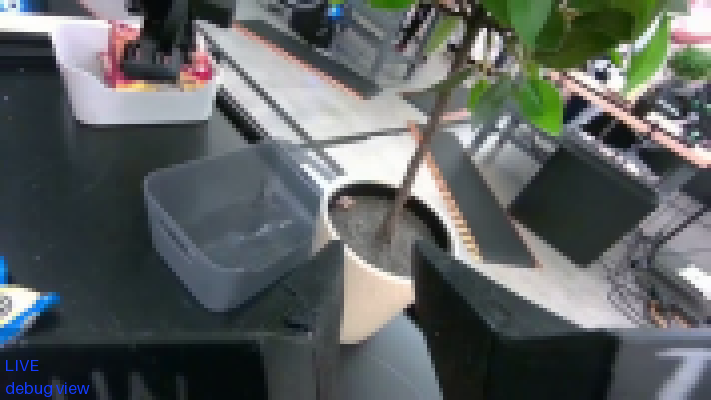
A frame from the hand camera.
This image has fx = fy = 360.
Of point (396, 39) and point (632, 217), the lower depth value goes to point (632, 217).
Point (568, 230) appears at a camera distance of two hundred twenty-eight centimetres.
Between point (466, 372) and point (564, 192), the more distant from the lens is point (564, 192).
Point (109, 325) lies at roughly thirty-one centimetres from the camera.
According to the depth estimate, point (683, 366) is four centimetres from the camera.
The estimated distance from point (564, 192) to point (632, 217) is thirty-seven centimetres.
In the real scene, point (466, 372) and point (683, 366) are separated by four centimetres, point to point.
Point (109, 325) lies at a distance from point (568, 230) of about two hundred fifty-two centimetres.
